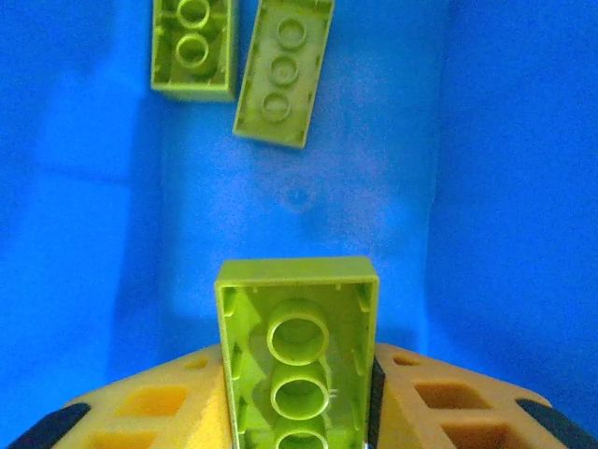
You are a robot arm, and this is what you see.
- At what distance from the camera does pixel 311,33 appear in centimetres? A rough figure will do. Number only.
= 16
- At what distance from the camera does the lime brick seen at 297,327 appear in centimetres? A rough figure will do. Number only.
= 8
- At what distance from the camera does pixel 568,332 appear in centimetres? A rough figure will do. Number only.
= 9
